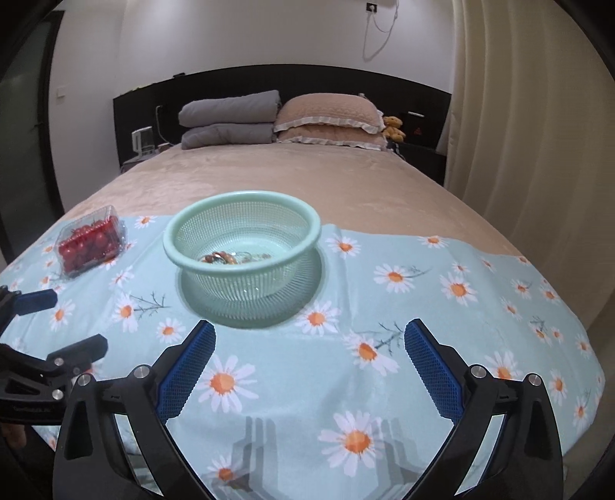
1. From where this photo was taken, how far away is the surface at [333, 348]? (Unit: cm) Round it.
24 cm
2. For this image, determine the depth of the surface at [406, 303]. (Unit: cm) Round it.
29 cm
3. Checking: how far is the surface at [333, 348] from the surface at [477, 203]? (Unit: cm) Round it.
145 cm
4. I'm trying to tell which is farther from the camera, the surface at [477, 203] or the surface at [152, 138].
The surface at [152, 138]
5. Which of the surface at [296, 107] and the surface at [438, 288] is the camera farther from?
The surface at [296, 107]
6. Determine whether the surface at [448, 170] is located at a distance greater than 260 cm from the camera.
Nope
